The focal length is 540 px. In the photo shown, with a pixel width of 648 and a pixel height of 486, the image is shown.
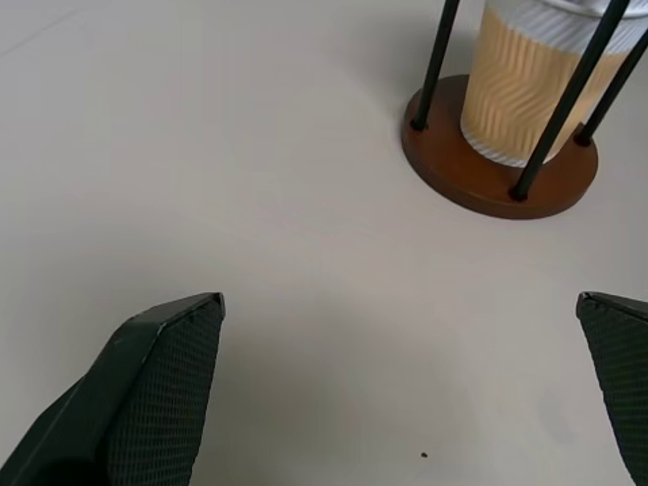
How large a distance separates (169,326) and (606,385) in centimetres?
7.5

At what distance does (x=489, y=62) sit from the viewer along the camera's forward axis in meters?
0.245

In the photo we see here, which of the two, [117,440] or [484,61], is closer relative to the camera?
[117,440]

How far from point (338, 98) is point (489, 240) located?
0.118 meters

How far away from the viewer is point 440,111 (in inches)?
11.47

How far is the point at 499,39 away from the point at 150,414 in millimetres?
221

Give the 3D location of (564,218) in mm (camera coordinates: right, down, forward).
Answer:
(119, -12, 260)

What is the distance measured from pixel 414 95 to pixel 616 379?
23.8 centimetres

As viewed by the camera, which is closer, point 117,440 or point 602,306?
point 117,440

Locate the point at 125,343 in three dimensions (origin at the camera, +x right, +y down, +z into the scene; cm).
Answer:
(-2.7, 1.4, 7.4)

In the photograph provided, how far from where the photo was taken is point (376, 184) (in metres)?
0.265

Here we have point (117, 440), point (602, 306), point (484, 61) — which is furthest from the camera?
point (484, 61)

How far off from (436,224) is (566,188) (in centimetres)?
7.0

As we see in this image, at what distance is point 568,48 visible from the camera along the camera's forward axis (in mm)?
216

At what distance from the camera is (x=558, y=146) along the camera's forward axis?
261 mm

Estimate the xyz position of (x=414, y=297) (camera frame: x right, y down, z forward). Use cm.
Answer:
(3.8, 2.3, 22.2)

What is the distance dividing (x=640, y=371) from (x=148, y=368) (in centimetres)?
7.2

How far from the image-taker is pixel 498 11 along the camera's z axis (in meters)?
0.228

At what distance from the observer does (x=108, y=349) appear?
2.87 inches

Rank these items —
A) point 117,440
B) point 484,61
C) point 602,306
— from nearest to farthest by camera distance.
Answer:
point 117,440, point 602,306, point 484,61

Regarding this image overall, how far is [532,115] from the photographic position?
244 millimetres

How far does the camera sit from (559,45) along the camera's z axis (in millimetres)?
217

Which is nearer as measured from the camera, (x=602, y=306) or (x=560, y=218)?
(x=602, y=306)
